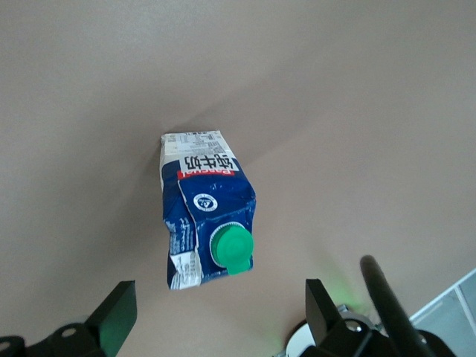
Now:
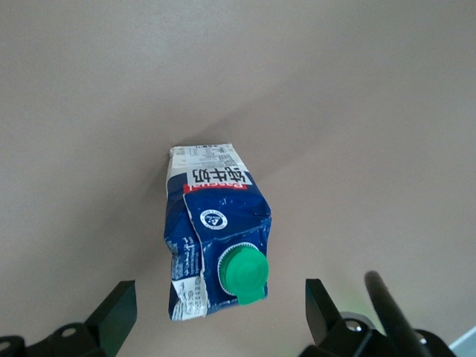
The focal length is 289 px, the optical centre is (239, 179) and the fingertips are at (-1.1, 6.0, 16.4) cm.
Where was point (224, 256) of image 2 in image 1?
[215, 234]
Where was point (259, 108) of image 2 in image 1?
[245, 97]
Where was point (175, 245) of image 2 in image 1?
[173, 225]
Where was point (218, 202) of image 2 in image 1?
[209, 187]
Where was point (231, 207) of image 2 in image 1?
[221, 192]
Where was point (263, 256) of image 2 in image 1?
[249, 234]
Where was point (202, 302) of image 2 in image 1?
[197, 273]
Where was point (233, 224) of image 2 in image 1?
[222, 207]
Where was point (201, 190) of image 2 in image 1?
[194, 177]
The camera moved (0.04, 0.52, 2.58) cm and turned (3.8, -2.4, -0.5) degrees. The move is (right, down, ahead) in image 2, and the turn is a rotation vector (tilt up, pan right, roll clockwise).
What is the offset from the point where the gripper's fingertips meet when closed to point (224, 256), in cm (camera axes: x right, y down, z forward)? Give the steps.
In image 1: (215, 234)
Lens distortion: small
Without the rotation = (215, 234) rotated by (-3.8, 2.4, 0.5) degrees = (226, 254)
Shift in x = 226 - 224 = 2 px, too small to triangulate
Depth ≈ 17.8 cm
Right of the camera = (x - centre x) × depth / focal length = (224 - 239) × 17.8 / 289 = -0.9 cm
Down from the camera = (y - centre y) × depth / focal length = (256 - 179) × 17.8 / 289 = 4.7 cm
Offset = (right, down, depth) - fingertips = (-0.9, 4.7, 17.8) - (-1.1, 6.0, 16.4) = (0.2, -1.3, 1.4) cm
Would closing now pinch that exact spot? no
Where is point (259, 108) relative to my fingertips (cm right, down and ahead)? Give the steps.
In image 1: (245, 97)
Lens distortion: small
Without the rotation = (245, 97) rotated by (-3.8, 2.4, 0.5) degrees = (258, 117)
Shift in y = 117 - 108 = 9 px, too small to triangulate
Depth ≈ 35.3 cm
Right of the camera = (x - centre x) × depth / focal length = (259 - 239) × 35.3 / 289 = 2.4 cm
Down from the camera = (y - centre y) × depth / focal length = (108 - 179) × 35.3 / 289 = -8.7 cm
Offset = (right, down, depth) - fingertips = (2.4, -8.7, 35.3) - (-1.1, 6.0, 16.4) = (3.5, -14.7, 18.9) cm
Would closing now pinch that exact spot? no
